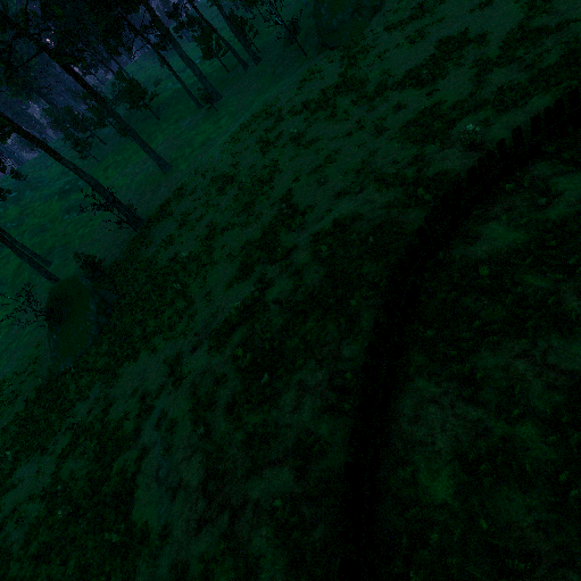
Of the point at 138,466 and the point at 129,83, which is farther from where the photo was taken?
the point at 129,83

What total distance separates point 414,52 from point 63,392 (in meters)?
31.2

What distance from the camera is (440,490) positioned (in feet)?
21.5

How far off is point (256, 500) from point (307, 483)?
4.30ft

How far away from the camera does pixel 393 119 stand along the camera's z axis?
1892cm

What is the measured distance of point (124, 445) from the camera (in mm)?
14633

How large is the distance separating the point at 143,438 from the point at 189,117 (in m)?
51.1

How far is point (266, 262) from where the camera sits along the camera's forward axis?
17.2 meters

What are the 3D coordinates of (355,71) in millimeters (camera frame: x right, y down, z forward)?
(4686, -16044, 26313)

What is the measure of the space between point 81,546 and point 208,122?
4594 cm

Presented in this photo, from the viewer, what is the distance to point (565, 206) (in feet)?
32.2

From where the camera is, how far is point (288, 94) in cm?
3273

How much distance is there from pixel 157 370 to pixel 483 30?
23993 mm

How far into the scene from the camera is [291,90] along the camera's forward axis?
32975 millimetres

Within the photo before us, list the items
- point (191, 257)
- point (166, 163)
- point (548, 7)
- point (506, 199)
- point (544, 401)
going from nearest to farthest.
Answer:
point (544, 401), point (506, 199), point (548, 7), point (191, 257), point (166, 163)

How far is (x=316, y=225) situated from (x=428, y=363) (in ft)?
26.7

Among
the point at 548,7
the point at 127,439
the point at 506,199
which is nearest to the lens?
the point at 506,199

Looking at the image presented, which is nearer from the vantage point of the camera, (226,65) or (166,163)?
(166,163)

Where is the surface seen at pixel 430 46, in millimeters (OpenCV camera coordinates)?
(8463, -14892, 22047)

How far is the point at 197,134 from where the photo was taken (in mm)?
45320

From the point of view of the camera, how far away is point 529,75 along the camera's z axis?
14.3 metres

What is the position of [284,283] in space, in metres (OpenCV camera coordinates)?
(-0.22, -0.27, 12.97)

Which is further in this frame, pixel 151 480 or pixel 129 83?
pixel 129 83
